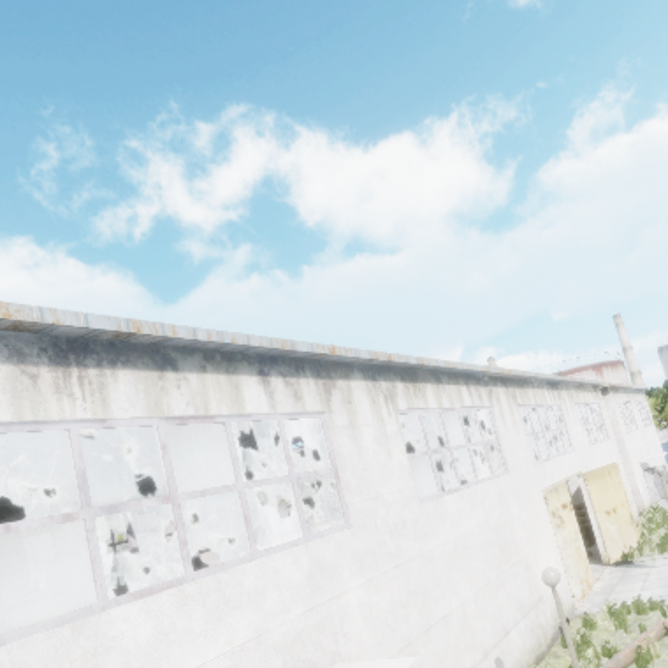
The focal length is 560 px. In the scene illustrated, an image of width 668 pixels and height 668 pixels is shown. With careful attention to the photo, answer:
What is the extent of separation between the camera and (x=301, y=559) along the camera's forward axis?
8.32 meters

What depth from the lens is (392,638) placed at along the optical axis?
9200 mm

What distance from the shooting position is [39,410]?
6384 mm

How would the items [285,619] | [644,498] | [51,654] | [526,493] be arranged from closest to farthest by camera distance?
[51,654] → [285,619] → [526,493] → [644,498]

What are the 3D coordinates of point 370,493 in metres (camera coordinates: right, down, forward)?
(0.70, 3.02, 10.23)

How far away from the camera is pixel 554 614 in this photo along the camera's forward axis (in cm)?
1489

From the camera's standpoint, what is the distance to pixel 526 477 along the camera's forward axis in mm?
16736

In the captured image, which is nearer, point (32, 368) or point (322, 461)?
point (32, 368)

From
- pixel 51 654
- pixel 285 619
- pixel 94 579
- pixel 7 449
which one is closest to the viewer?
pixel 51 654

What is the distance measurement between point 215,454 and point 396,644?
601 inches

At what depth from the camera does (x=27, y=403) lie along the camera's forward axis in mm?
6319

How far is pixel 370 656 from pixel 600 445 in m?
21.6

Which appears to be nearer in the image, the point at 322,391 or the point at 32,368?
the point at 32,368

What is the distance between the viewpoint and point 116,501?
2400 centimetres

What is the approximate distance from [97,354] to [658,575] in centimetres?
1954

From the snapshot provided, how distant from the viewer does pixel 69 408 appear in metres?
6.63

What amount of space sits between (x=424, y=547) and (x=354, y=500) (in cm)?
236

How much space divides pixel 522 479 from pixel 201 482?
16.6 metres

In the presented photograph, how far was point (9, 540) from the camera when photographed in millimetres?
20595

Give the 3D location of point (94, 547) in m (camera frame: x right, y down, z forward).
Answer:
(-2.55, 2.36, 6.25)

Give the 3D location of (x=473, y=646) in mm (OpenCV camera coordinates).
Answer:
(2988, 6732, 11050)

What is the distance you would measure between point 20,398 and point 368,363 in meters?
6.62

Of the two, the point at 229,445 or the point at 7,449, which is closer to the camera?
the point at 229,445
